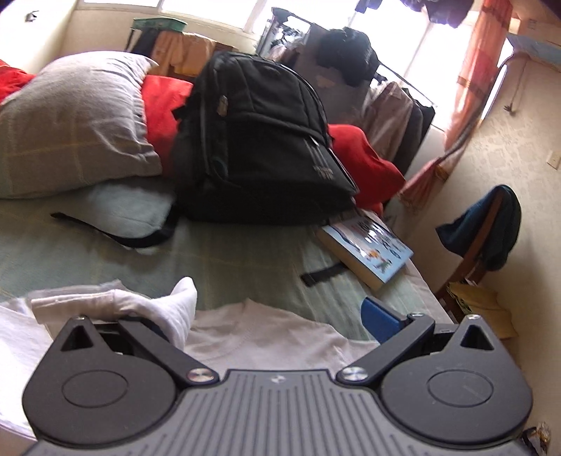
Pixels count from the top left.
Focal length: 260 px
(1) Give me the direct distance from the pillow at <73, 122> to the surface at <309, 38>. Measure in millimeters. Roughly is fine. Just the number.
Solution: 1436
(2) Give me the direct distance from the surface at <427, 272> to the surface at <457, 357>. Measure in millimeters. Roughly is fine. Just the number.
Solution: 1753
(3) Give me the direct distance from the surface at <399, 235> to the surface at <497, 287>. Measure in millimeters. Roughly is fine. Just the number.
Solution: 917
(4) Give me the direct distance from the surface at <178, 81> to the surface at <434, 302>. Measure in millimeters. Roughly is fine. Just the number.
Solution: 1041
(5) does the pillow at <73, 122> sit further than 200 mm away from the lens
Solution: yes
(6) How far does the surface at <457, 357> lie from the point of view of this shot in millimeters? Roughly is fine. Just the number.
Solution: 58
